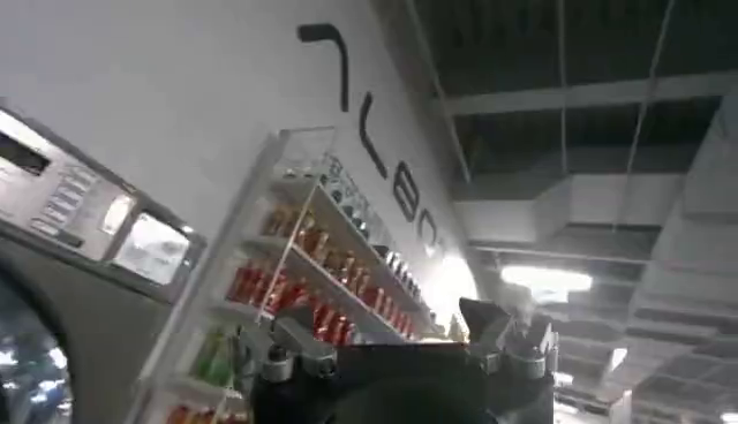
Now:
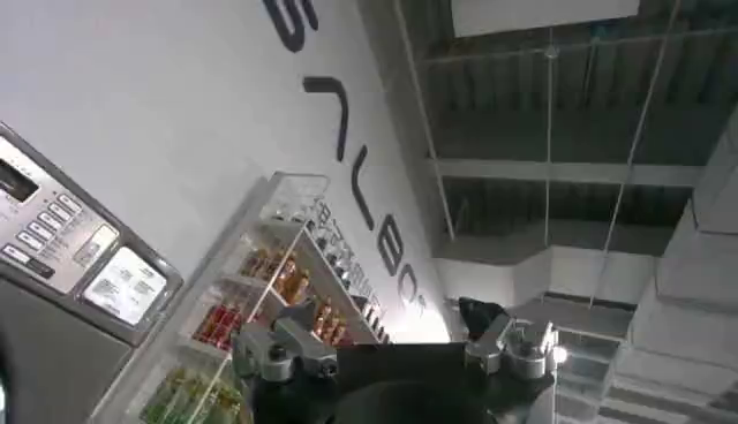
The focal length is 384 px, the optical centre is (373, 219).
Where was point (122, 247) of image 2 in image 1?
[142, 213]
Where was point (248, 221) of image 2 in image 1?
[261, 182]
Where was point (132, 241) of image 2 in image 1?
[151, 207]
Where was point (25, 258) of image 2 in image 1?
[54, 231]
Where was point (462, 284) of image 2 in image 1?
[483, 224]
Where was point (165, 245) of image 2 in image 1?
[184, 210]
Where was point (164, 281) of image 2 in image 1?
[187, 241]
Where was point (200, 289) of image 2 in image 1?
[225, 253]
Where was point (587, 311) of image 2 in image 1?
[611, 237]
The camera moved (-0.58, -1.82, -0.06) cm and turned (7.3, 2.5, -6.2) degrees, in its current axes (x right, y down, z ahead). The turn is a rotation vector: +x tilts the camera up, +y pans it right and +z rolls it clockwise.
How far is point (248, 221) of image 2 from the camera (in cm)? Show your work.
In image 1: (261, 182)
Lens distortion: small
Corrected for the turn = (261, 182) rotated by (-7.3, -2.5, 6.2) degrees = (245, 218)
Parallax in x = 245 - 248 = -3 px, too small to triangulate
Estimated depth ≈ 193.2 cm
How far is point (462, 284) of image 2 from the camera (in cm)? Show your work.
In image 1: (483, 224)
Lens distortion: small
Corrected for the turn = (483, 224) rotated by (-7.3, -2.5, 6.2) degrees = (462, 284)
Parallax in x = 462 - 462 = 0 px, too small to triangulate
Estimated depth ≈ 536.7 cm
